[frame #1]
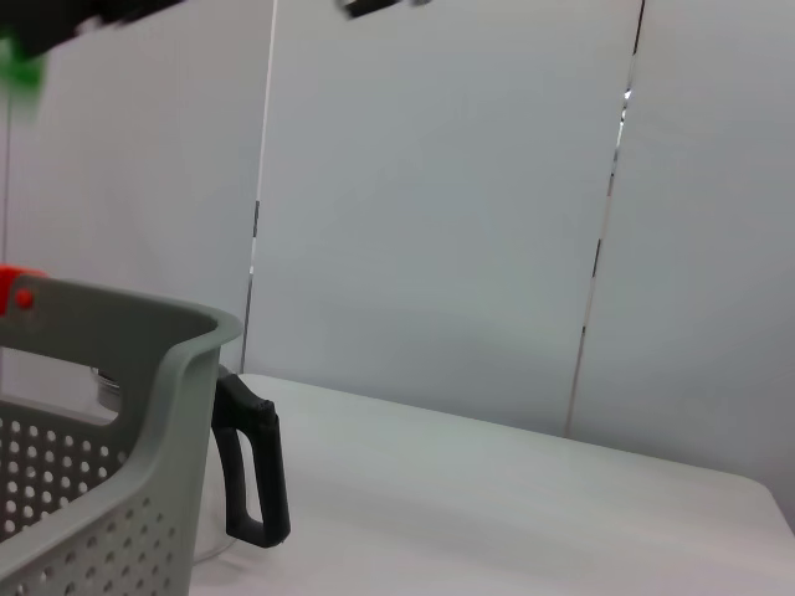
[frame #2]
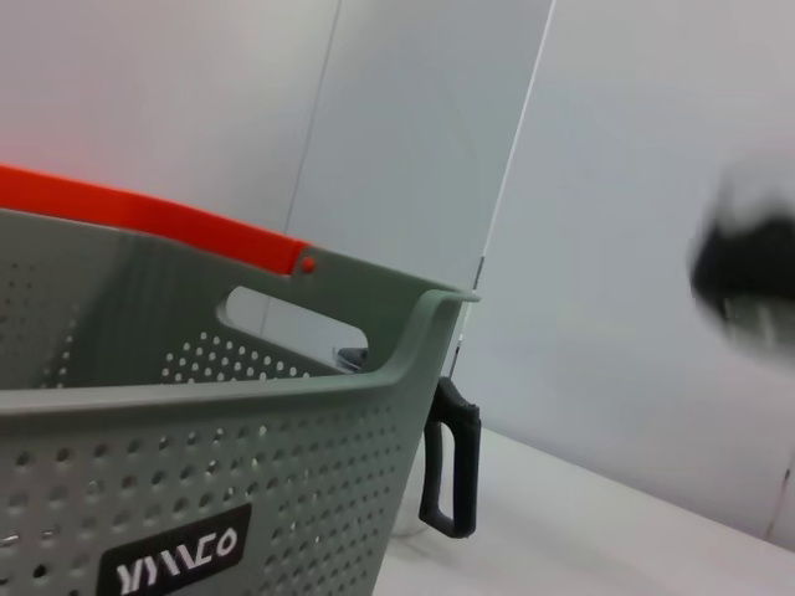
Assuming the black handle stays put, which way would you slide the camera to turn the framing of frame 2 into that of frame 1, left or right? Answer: right
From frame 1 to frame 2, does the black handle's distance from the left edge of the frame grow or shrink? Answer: grow
